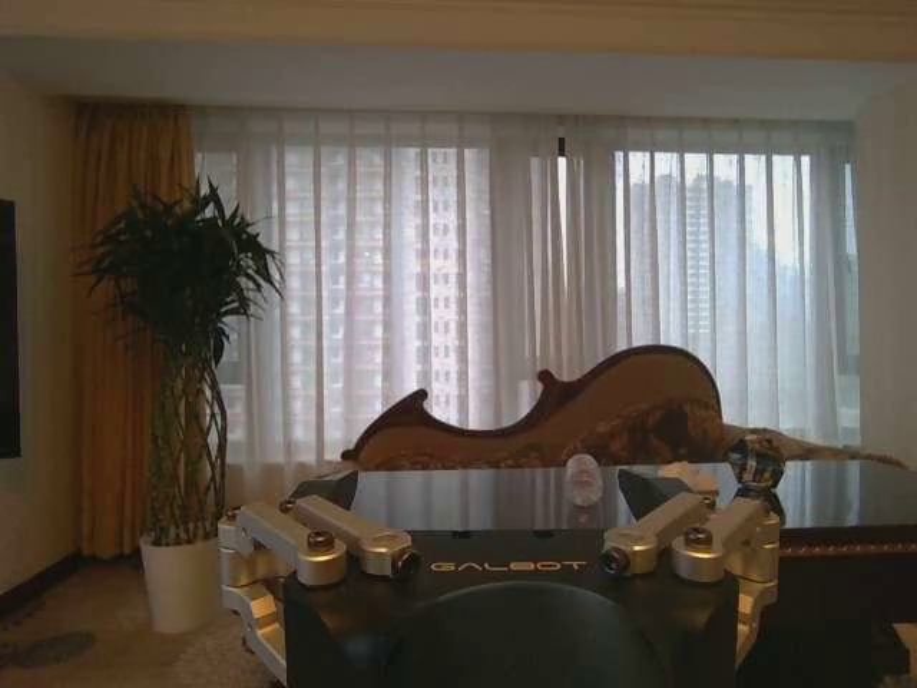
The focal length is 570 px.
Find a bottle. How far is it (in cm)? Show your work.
Location: (583, 473)
Edge pixels: (565, 479), (602, 479)
Apparent size = 602 - 565 = 37 px
Physical size: about 6.3 cm
Distance = focal length * physical size / apparent size = 570 * 6.3 / 37 = 97.1 cm
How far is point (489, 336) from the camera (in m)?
3.09
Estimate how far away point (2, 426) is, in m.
1.97
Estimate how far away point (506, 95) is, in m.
2.66
